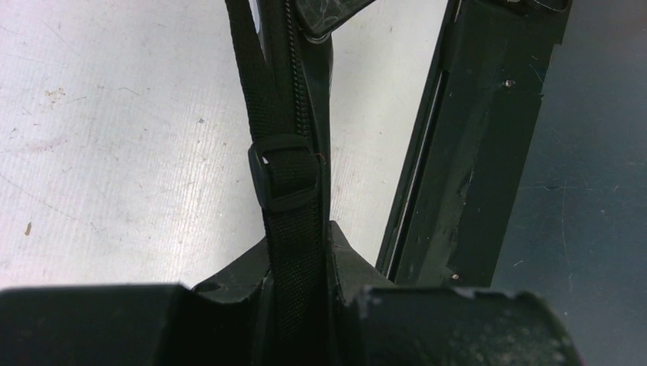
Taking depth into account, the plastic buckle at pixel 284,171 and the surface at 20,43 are 348 millimeters apart.
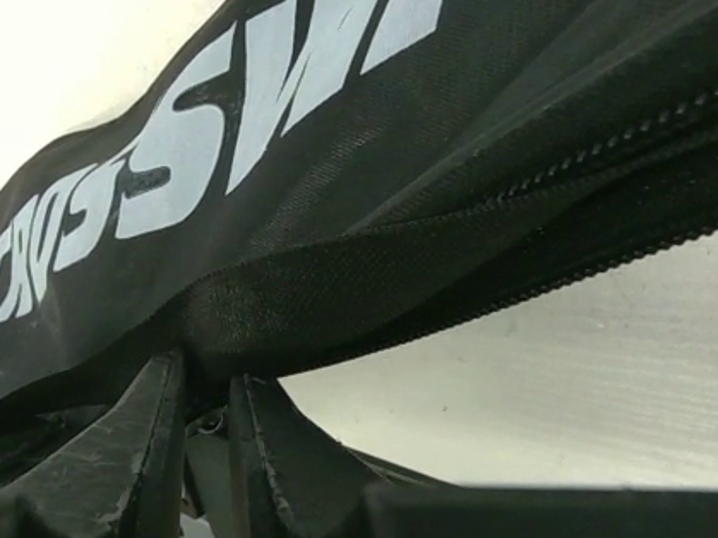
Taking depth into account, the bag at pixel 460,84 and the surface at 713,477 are 159 millimeters apart.
